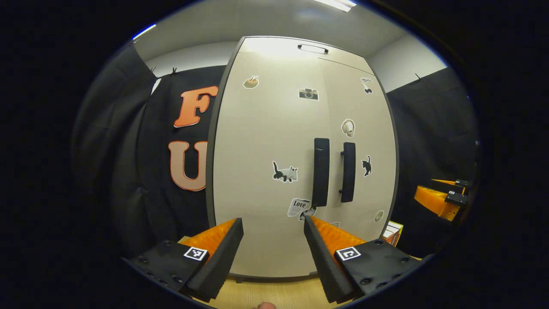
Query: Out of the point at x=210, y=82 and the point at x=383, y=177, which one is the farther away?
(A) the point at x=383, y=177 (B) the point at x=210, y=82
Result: B
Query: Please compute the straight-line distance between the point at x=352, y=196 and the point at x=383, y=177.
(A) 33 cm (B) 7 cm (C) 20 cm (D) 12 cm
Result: B
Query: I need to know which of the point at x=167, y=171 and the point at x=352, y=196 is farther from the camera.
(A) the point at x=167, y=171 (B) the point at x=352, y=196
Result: A
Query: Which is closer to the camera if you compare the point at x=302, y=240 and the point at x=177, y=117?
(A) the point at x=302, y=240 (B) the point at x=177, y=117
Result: A
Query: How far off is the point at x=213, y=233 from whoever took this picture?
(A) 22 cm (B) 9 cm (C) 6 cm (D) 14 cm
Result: B
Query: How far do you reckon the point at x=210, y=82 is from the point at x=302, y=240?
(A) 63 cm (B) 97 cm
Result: A
